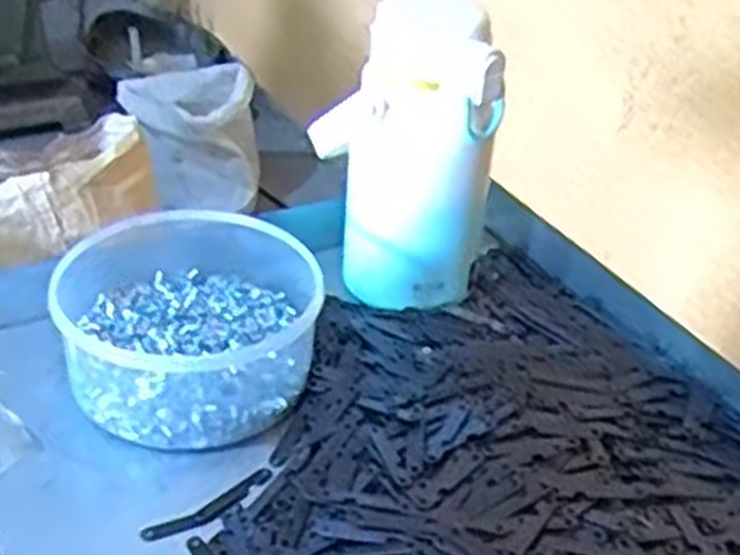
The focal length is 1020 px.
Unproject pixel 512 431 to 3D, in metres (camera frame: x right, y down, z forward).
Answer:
(0.075, 0.081, 0.534)

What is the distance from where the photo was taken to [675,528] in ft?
1.640

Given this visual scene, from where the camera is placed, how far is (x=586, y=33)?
1725 millimetres

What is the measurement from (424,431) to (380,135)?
0.184 meters

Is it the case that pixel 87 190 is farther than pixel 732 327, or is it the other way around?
pixel 732 327

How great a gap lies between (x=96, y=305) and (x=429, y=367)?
0.201m

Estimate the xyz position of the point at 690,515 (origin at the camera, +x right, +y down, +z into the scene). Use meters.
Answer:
(0.160, 0.119, 0.511)

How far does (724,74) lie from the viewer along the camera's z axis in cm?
150.4

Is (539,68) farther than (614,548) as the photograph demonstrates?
Yes

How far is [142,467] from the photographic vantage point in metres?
0.541

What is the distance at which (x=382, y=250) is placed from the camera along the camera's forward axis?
2.158 feet

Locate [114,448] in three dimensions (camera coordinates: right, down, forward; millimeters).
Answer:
(-139, 93, 550)

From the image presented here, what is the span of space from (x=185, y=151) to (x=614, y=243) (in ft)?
3.361

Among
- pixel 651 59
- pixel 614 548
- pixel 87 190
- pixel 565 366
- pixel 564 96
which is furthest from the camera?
pixel 564 96

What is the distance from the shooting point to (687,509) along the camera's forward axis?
0.514m

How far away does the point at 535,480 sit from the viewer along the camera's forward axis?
50.3 cm

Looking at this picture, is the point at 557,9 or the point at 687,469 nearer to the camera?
the point at 687,469

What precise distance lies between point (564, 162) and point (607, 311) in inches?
51.07

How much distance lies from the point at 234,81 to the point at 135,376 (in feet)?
6.214

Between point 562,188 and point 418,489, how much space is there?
1.487 metres

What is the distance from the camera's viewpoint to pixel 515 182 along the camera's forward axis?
201.0cm

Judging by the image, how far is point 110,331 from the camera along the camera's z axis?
0.589 m

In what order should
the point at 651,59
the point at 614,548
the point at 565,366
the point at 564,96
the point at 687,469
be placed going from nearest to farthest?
the point at 614,548 → the point at 687,469 → the point at 565,366 → the point at 651,59 → the point at 564,96
